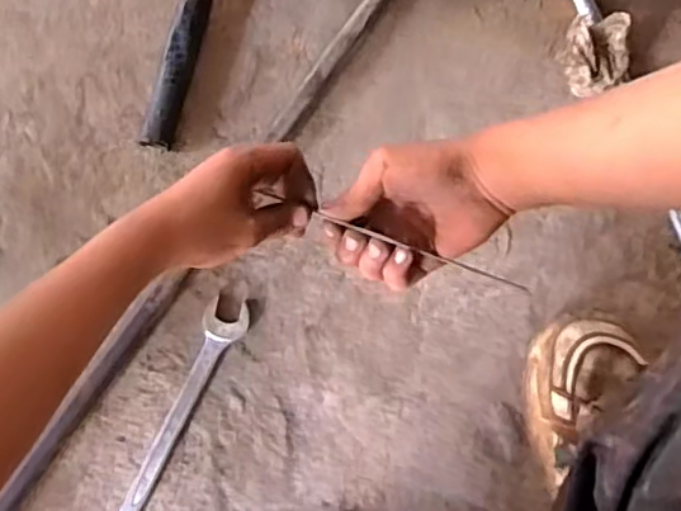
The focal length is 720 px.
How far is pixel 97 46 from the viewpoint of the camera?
64.2 centimetres

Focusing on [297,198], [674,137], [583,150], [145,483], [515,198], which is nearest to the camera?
[674,137]

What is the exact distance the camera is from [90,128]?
0.642 metres

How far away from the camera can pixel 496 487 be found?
66.8 centimetres

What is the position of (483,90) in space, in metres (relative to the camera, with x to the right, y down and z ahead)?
(0.127, -0.150, 0.657)

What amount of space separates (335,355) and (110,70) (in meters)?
0.335

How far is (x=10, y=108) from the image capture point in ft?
2.083

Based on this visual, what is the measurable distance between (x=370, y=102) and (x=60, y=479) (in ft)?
1.439

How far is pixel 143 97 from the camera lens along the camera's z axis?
0.644 m

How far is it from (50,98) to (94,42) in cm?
6.8

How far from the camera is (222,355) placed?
640mm

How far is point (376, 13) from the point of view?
0.658 meters

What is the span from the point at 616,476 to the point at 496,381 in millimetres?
304

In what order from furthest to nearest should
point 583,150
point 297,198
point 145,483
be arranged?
point 145,483
point 297,198
point 583,150

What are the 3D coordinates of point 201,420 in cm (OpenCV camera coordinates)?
(-12.5, 14.4, 64.0)

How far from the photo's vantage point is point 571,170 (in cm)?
40.5

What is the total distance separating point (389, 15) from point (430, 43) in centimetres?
4.6

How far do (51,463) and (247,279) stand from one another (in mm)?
238

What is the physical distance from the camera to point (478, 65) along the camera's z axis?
661mm

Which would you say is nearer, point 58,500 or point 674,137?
point 674,137

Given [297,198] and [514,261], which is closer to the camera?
[297,198]

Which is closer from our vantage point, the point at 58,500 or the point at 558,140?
the point at 558,140

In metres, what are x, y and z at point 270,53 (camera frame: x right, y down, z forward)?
(-0.066, -0.189, 0.653)
